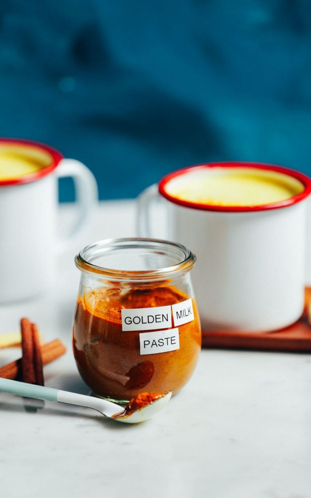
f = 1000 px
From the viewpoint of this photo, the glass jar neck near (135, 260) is 57.6 cm away.
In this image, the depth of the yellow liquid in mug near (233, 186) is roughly 63.3 cm.
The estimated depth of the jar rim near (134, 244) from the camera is 57.1 cm.
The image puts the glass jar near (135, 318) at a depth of 51.4 cm.
